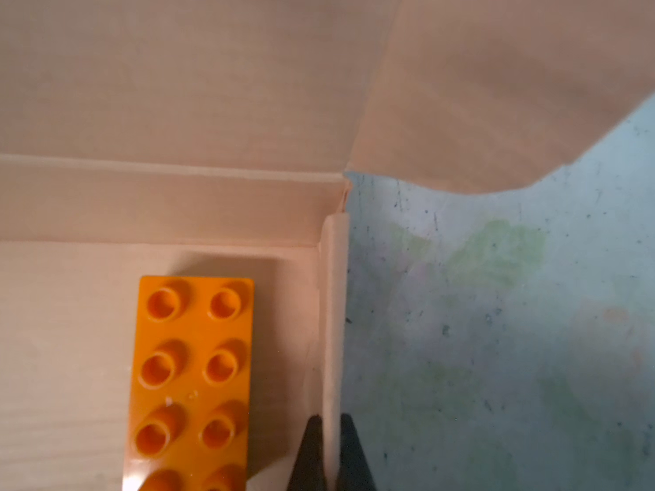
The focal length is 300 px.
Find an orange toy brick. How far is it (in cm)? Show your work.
Pixel: (188, 409)
Opposite edges: (130, 393), (248, 398)
Size in pixels = sqrt((248 - 130)^2 + (398 - 393)^2) = 118 px
Physical size ≈ 3.4 cm
Distance from the camera = focal length * physical size / size in pixels = 300 * 3.4 / 118 = 8.6 cm
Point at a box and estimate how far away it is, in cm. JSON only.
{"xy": [129, 132], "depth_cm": 5.9}
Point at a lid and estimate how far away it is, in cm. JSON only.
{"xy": [161, 86], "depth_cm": 5.1}
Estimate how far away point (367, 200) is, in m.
0.13
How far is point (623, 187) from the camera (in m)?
0.15
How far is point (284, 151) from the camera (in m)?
0.07
